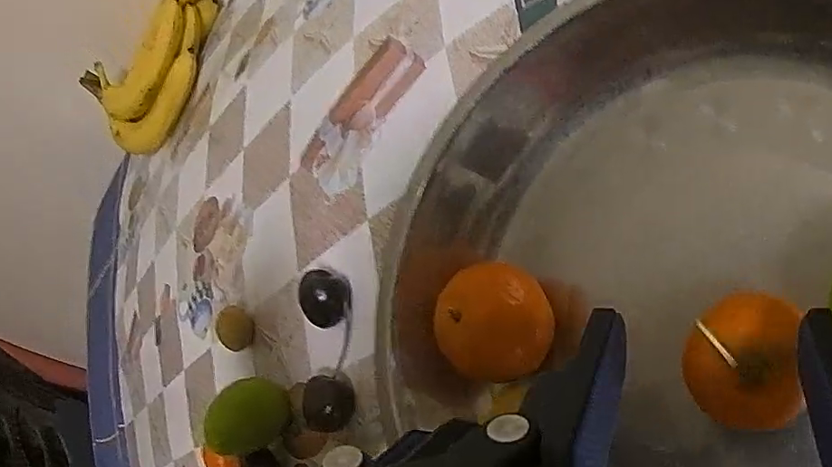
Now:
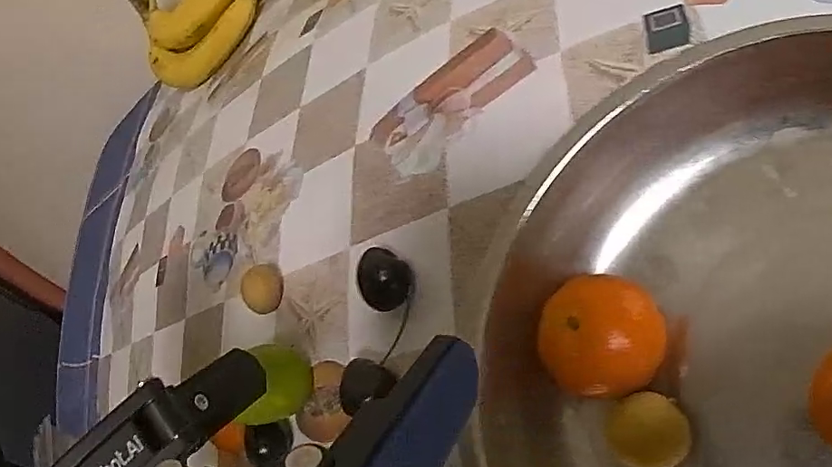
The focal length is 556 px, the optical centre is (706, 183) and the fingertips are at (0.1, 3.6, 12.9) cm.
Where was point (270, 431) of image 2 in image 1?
[262, 456]
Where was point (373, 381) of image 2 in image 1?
[327, 395]
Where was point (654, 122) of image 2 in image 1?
[516, 102]
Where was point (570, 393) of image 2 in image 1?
[473, 380]
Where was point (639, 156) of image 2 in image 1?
[507, 138]
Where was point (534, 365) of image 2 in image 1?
[439, 356]
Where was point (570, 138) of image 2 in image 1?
[438, 136]
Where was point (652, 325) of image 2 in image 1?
[536, 305]
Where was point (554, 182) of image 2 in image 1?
[429, 181]
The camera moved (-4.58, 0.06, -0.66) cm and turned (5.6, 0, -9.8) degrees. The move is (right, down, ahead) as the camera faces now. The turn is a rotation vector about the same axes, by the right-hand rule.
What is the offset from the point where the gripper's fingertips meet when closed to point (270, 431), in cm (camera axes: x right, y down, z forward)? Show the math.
In image 1: (262, 456)
Lens distortion: too large to triangulate
Estimated depth ≈ 18.4 cm
Right of the camera ≈ -20.8 cm
Down from the camera ≈ 11.8 cm
Offset = (right, down, depth) - fingertips = (-20.8, 11.8, 18.4) - (0.1, 3.6, 12.9) = (-20.9, 8.2, 5.5) cm
If I closed now, would that point be between the fingertips? no
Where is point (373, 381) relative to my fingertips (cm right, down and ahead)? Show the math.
In image 1: (327, 395)
Lens distortion: too large to triangulate
Estimated depth ≈ 18.6 cm
Right of the camera ≈ -13.5 cm
Down from the camera ≈ 8.1 cm
Offset = (right, down, depth) - fingertips = (-13.5, 8.1, 18.6) - (0.1, 3.6, 12.9) = (-13.6, 4.5, 5.7) cm
If I closed now, would that point be between the fingertips? no
